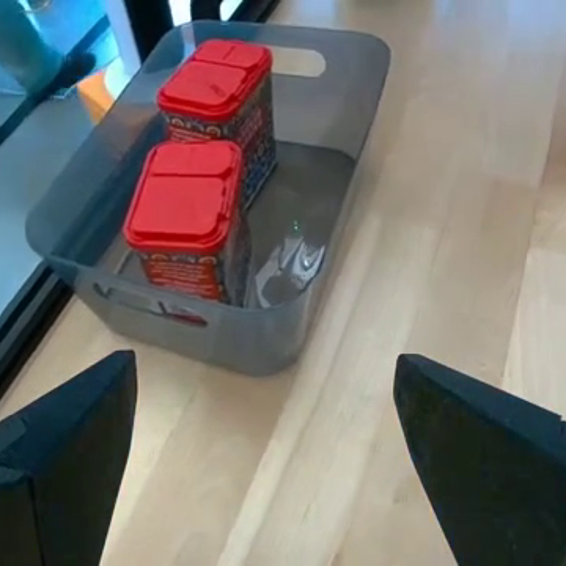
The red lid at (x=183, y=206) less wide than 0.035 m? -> No.
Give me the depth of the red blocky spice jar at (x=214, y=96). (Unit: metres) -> ~0.271 m.
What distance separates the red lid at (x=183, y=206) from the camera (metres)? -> ~0.230 m.
